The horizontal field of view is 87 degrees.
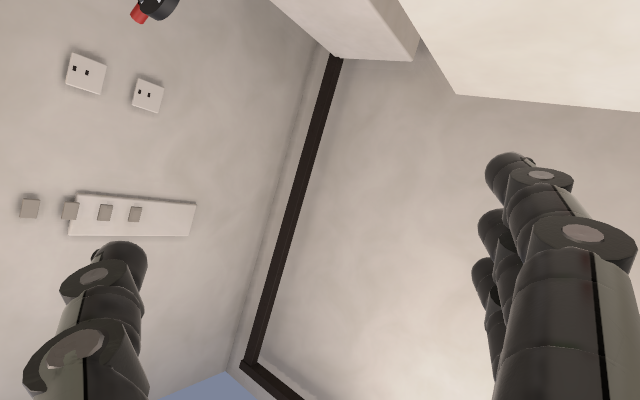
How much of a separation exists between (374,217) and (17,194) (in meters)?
1.711

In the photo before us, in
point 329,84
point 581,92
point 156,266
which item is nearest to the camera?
point 581,92

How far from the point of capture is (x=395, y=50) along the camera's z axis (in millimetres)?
1744

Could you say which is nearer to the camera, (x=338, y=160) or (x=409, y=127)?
(x=409, y=127)

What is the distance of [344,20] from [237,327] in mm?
2252

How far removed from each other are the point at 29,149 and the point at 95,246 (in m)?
0.522

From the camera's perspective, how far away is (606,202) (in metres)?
1.469

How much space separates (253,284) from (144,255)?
2561 millimetres

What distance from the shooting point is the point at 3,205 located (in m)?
1.310

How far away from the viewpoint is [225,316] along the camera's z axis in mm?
2485

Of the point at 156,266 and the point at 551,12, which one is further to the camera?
the point at 156,266

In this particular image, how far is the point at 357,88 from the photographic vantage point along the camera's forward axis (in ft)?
7.295

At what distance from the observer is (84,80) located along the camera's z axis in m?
1.375

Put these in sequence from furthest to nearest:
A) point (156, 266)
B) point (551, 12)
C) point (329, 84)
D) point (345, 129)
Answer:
1. point (345, 129)
2. point (329, 84)
3. point (156, 266)
4. point (551, 12)

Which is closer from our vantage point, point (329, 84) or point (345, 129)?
point (329, 84)

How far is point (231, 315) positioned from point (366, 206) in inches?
52.73

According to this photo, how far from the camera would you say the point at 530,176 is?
9.8 centimetres

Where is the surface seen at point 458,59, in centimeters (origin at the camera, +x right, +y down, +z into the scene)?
(33.5, -34.0, 81.2)

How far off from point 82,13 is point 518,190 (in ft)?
5.778

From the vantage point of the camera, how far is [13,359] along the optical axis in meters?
1.482

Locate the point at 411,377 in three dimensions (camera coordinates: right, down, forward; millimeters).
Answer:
(507, 983, 1860)

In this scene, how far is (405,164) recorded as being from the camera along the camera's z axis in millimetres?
1992

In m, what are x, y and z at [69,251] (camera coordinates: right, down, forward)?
(-1.148, 0.236, 1.539)
